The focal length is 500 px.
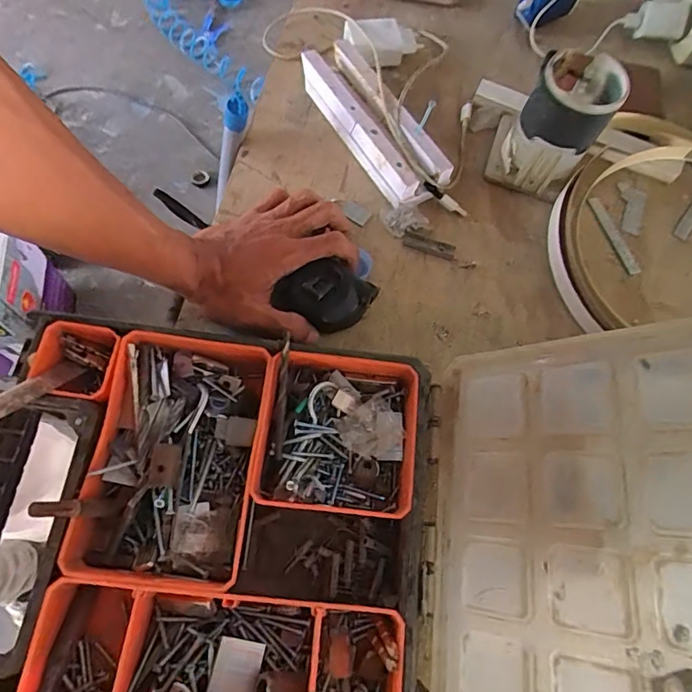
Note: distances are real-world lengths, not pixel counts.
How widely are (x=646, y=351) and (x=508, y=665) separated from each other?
0.198 meters

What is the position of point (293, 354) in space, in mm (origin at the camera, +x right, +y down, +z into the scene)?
(-39, 7, 372)

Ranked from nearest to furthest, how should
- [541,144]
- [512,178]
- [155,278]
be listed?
[155,278] → [541,144] → [512,178]

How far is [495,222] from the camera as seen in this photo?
0.482 meters

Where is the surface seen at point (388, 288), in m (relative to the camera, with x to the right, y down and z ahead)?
(0.038, -0.052, 0.449)

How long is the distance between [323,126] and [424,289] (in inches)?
8.34

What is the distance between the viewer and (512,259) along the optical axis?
1.535ft

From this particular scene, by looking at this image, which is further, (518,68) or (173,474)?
(518,68)

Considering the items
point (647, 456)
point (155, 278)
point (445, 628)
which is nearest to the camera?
point (647, 456)

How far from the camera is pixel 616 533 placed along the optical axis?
0.275m

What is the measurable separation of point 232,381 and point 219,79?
1523 millimetres

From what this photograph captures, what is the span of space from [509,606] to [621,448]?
0.115 m

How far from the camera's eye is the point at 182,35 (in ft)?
5.275

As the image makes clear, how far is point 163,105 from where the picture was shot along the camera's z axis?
159.7 centimetres

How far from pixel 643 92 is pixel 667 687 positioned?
20.45 inches

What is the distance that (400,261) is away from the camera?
462 mm

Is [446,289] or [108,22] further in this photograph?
[108,22]

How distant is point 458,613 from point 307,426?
0.510 feet

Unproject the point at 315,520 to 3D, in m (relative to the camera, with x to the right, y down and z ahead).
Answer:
(-0.022, 0.129, 0.370)

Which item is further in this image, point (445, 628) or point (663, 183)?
point (663, 183)

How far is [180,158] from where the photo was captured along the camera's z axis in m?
1.457

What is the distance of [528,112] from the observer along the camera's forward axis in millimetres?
432

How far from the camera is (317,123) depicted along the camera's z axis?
515 millimetres
